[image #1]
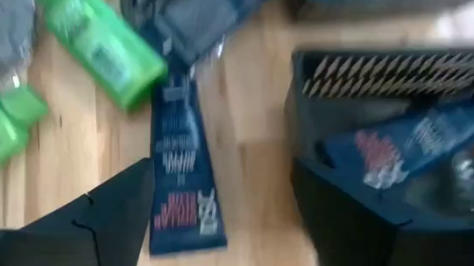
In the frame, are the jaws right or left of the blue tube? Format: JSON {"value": "left"}
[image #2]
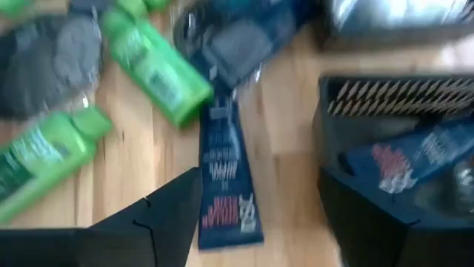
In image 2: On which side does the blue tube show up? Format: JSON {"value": "right"}
